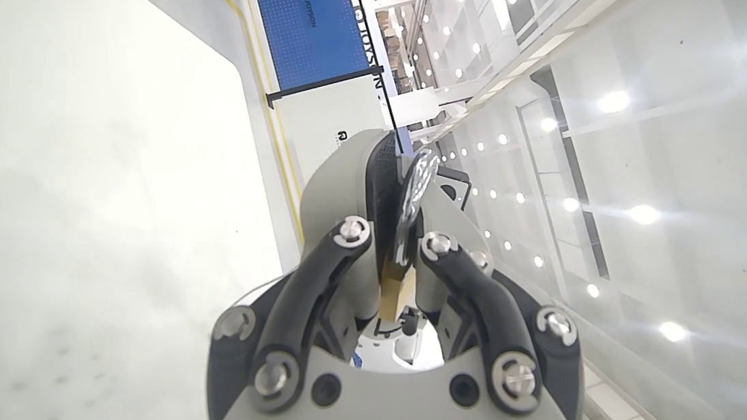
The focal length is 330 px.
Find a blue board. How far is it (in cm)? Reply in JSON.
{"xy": [307, 11], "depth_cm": 295.0}
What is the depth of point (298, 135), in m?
3.057
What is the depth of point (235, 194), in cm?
51.5
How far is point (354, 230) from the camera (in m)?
0.097
